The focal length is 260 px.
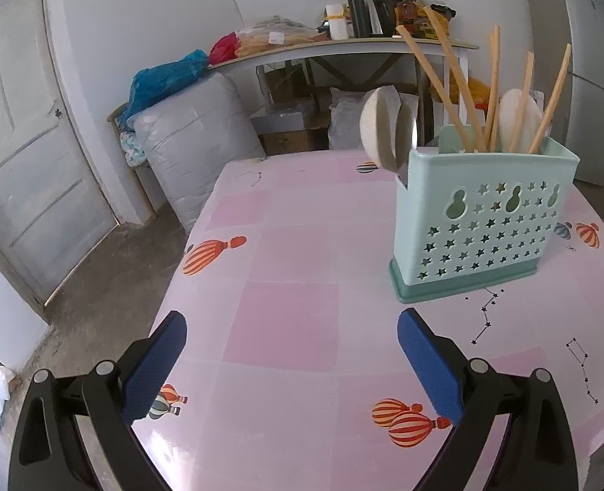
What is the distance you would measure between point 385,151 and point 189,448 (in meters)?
0.27

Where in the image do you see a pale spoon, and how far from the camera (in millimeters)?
(378, 128), 151 millimeters

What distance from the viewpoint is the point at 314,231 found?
329mm

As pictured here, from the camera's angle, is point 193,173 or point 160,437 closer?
point 160,437

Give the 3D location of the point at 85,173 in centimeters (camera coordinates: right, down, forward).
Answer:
(-132.3, -43.9, 116.2)

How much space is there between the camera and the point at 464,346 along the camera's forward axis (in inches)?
7.23

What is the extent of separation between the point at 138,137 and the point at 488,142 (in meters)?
1.07

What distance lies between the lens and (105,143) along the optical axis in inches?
40.83

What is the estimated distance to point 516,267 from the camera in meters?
0.21

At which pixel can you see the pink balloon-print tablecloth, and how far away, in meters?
[283,323], 0.233 meters

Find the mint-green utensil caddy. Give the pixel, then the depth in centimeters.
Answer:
[481,221], 17.1 centimeters

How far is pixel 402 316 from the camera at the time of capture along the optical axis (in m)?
0.11

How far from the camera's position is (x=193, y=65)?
0.82 meters

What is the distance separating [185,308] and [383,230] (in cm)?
24.9

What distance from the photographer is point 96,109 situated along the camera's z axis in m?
0.92

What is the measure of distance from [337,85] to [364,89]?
0.26 m

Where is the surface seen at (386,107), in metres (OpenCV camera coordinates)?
(0.056, -0.091, 0.152)

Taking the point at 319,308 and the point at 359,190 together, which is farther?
the point at 359,190

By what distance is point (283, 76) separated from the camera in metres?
1.52

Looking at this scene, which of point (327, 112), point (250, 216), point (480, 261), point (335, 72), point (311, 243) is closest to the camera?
point (480, 261)
